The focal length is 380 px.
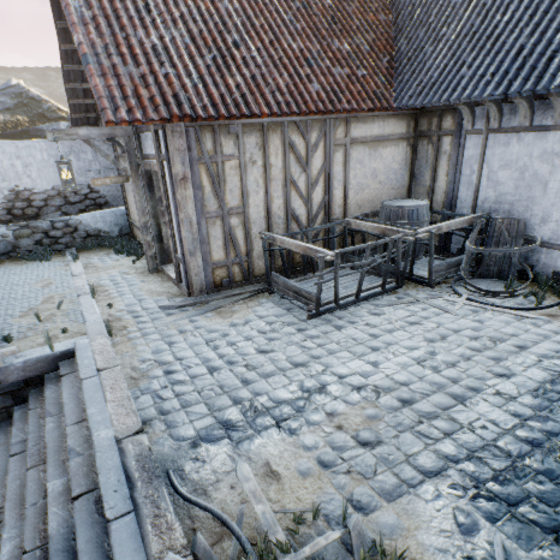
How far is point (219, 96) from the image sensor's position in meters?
6.36

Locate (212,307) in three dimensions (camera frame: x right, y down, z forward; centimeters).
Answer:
(-117, 48, 650)

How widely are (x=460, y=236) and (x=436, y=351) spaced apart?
143 inches

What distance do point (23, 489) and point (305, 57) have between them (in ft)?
26.7

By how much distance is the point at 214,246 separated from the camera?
682 centimetres

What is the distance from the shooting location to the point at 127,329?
5.92m

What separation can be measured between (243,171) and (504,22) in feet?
15.8

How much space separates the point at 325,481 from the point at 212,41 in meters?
7.15

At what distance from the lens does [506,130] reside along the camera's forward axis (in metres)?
7.02

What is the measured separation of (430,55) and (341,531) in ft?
27.1

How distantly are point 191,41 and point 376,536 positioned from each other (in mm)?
7511

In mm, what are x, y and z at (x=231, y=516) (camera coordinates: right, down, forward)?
(-377, 1831, 2818)

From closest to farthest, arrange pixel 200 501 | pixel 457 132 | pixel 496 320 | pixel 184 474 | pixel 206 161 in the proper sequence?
pixel 200 501, pixel 184 474, pixel 496 320, pixel 206 161, pixel 457 132

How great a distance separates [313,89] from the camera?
7277mm

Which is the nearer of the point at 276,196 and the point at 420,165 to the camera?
the point at 276,196

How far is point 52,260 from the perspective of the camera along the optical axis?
395 inches

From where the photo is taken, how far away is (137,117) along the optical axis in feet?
18.1

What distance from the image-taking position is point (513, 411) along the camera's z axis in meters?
3.86

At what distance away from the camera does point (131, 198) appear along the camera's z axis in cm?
1006

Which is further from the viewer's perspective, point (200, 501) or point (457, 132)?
point (457, 132)

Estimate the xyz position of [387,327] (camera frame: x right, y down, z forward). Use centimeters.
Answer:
(155, 71, 564)

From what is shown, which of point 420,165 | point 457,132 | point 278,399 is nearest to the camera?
point 278,399
